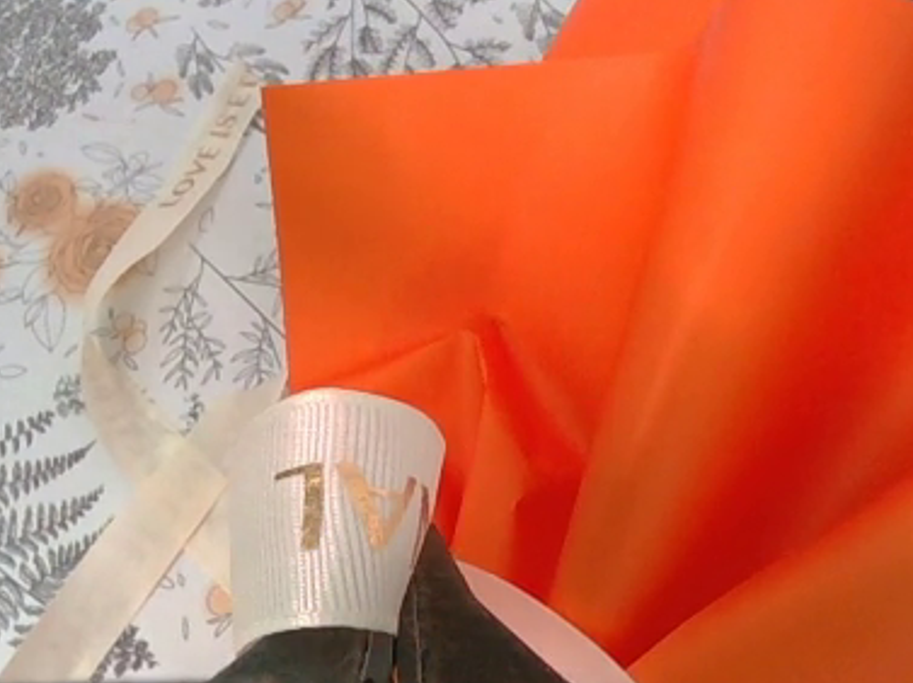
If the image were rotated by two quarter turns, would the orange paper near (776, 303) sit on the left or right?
Left.
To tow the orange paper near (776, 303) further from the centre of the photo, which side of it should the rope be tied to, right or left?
Right.
